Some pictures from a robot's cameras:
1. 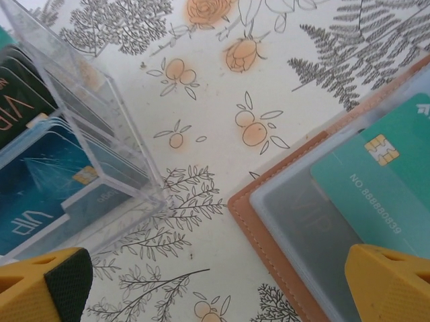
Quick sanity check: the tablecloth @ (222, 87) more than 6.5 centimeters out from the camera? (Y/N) Y.
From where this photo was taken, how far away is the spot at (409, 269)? 7.0 centimeters.
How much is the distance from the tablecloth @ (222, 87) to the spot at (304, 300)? 11.2 centimeters.
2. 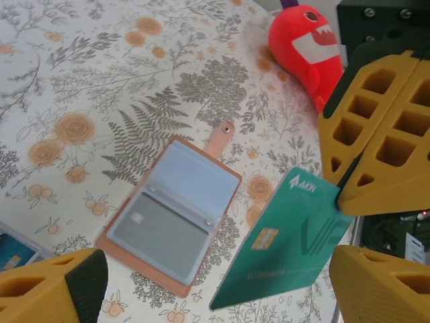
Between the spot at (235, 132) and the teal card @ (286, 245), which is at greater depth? The spot at (235, 132).
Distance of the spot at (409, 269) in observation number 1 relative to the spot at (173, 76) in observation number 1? 13.7 centimeters.
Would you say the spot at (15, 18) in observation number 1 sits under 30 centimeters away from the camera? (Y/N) Y.
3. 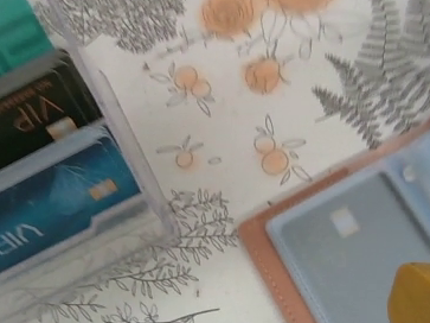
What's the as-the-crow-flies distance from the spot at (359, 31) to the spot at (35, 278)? 20.0 centimeters.
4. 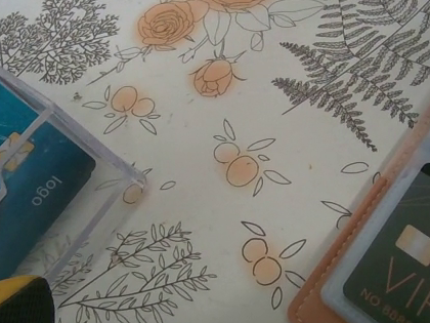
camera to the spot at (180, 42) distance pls 18.0 centimeters.
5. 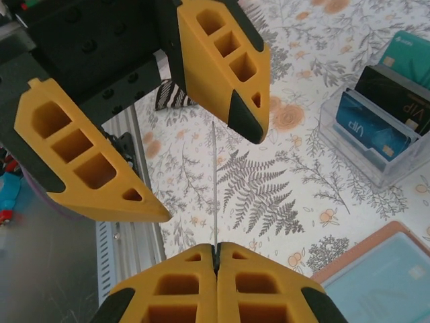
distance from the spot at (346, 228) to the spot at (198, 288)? 25.3 centimeters.
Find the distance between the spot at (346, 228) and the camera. 27.6 centimeters.
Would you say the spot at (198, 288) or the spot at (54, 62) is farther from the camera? The spot at (54, 62).
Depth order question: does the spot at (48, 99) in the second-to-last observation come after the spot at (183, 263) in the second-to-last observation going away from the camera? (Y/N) Y.
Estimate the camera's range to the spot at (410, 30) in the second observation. 11.1 centimeters.
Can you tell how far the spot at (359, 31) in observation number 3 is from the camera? 24.1 centimeters.
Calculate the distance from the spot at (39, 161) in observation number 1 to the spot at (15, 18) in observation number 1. 6.5 centimeters.
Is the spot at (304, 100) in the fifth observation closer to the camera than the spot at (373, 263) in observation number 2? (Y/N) N.
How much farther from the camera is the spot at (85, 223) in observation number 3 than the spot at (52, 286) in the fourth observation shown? 6.1 centimeters.
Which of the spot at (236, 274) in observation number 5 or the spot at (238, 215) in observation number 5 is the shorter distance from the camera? The spot at (236, 274) in observation number 5.
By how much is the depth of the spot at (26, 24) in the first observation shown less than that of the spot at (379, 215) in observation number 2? 27.7 centimeters.
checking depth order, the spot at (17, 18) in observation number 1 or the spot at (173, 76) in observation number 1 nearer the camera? The spot at (17, 18) in observation number 1.
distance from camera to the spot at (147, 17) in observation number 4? 18.9 centimeters.
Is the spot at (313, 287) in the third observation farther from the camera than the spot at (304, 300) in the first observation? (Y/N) Y.
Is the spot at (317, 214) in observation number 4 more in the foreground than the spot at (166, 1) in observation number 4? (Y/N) Y.
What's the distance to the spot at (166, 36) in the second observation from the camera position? 41.6 centimeters.
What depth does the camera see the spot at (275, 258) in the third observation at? 21.6 centimeters.
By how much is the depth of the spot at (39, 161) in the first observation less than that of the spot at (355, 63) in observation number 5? 25.2 centimeters.
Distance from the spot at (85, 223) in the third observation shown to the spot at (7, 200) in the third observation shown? 3.9 centimeters.
